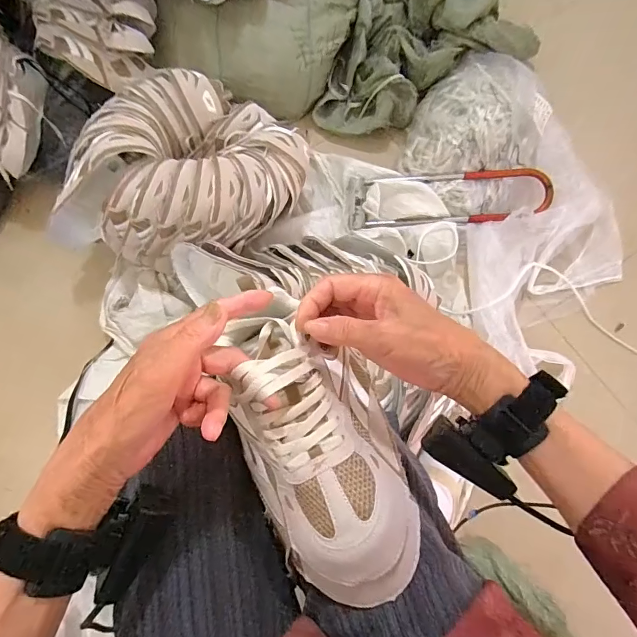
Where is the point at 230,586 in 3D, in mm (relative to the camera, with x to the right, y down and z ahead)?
(-68, 208, 318)

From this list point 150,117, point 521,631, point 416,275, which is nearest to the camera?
point 521,631

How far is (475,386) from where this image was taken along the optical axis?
28.6 cm

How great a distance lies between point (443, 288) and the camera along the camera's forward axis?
31.02 inches

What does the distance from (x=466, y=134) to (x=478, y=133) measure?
0.073 ft

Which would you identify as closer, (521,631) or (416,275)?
(521,631)

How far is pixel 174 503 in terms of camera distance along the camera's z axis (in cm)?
31.6

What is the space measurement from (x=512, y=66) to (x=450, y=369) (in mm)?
803

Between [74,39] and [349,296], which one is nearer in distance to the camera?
[349,296]

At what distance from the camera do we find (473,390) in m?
0.29

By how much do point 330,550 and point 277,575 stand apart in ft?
0.29

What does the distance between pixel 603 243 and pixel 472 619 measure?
73.6 centimetres

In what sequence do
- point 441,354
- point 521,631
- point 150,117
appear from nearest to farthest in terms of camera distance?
point 441,354 → point 521,631 → point 150,117

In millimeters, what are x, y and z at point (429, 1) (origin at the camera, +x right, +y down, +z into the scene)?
(231, -660, 853)

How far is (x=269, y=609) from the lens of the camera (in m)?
0.33

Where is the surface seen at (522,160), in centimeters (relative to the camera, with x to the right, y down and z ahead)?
(39.4, -30.6, 79.1)

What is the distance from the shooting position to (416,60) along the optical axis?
0.85 m

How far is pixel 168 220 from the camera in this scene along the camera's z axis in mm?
694

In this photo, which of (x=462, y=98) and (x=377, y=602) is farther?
(x=462, y=98)

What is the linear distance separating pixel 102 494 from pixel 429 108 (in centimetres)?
88.2

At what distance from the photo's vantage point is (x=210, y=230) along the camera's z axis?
708 mm

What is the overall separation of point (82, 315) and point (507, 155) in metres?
0.90

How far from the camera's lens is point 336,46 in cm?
85.7
